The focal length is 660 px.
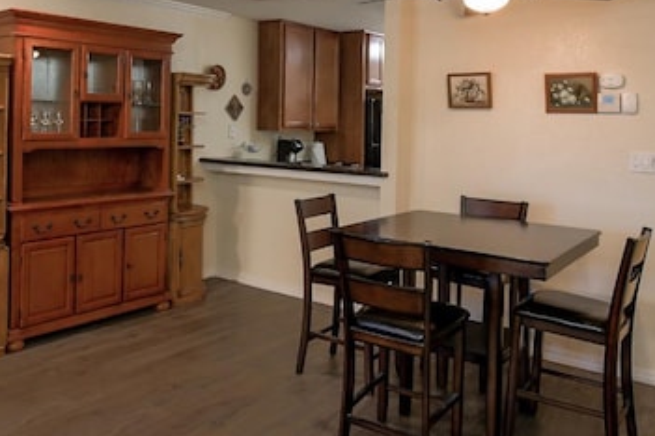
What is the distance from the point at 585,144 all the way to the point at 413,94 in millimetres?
1204

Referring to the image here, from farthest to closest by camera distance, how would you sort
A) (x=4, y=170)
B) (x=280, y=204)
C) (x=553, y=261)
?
(x=280, y=204)
(x=4, y=170)
(x=553, y=261)

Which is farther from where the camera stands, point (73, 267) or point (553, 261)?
point (73, 267)

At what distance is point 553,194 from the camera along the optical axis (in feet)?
13.3

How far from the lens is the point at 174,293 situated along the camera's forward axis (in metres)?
4.98

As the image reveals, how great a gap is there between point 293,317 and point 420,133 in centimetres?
159

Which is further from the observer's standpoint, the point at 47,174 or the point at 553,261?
the point at 47,174

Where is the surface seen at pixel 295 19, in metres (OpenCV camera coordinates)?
(-0.29, -1.82, 5.92)

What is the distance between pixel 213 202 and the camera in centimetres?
574

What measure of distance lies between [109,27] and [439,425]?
3210mm

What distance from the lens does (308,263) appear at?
12.4ft

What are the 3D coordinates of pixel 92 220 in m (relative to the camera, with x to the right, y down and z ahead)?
(-1.56, 0.01, 4.39)

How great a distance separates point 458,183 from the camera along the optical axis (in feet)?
14.5

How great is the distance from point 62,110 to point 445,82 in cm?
254

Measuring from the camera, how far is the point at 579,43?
151 inches

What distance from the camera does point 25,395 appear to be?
3.42 m

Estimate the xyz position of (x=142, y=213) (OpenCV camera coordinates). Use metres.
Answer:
(-1.31, -0.04, 4.70)

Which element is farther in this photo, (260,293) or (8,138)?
(260,293)

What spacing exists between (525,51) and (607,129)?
690 millimetres

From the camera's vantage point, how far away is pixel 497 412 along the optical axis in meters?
3.00

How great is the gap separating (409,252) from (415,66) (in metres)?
2.27

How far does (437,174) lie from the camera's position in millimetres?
4498

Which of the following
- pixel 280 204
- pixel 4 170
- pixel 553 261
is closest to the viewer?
pixel 553 261
